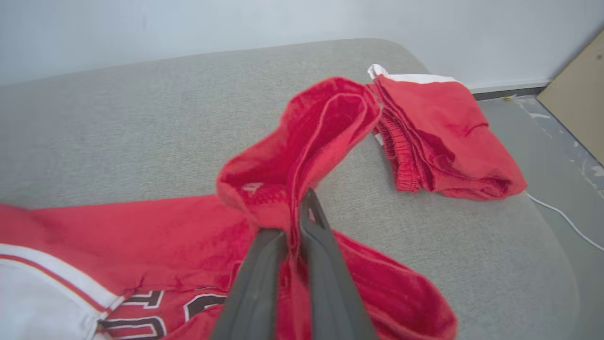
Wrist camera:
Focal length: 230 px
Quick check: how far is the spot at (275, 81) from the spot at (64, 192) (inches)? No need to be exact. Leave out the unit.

11

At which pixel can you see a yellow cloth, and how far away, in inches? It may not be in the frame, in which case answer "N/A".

N/A

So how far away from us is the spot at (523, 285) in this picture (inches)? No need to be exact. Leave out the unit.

9

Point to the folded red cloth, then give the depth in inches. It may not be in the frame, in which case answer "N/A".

(444, 137), 8 inches

